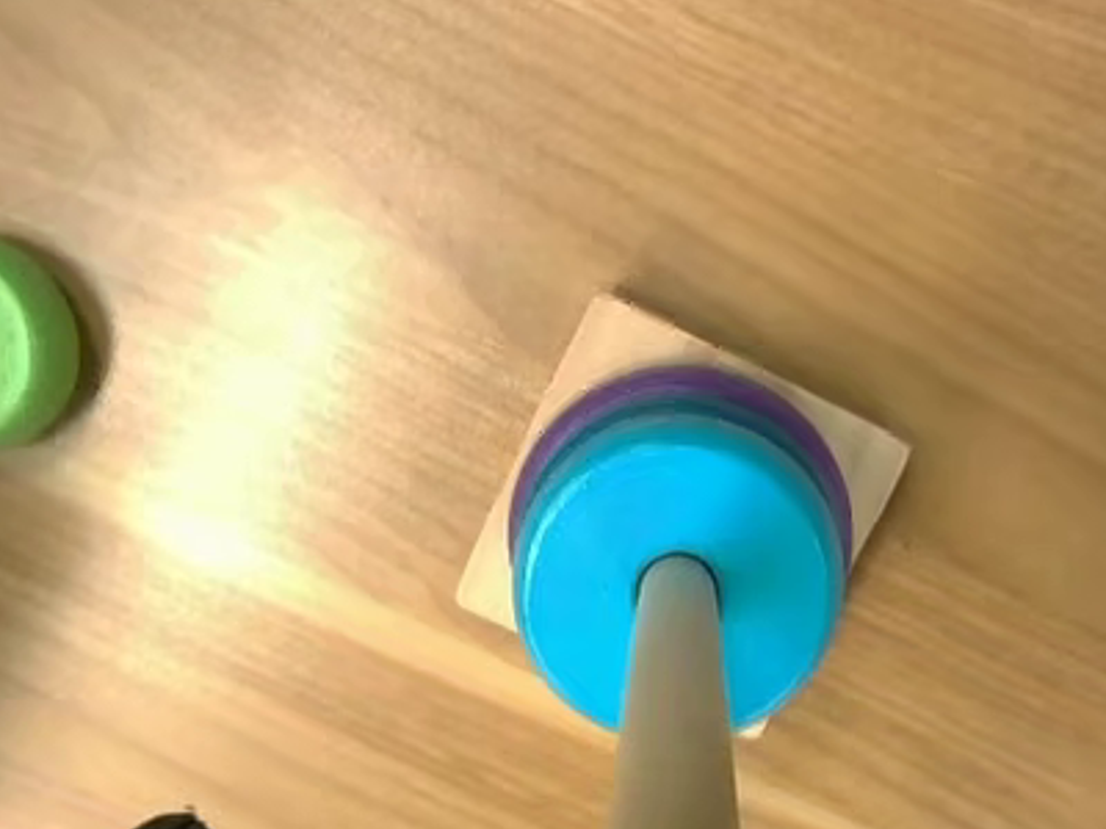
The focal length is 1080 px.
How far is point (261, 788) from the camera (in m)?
0.29
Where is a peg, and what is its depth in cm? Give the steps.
Position in the image: (678, 783)
Opposite edges: (615, 784), (736, 784)
Span in pixels = 736 − 615 = 121 px
Actual span ≈ 1.3 cm
Depth = focal length × actual span / span in pixels = 1080 × 1.3 / 121 = 11.6 cm
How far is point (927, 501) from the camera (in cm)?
27.4
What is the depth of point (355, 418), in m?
0.27
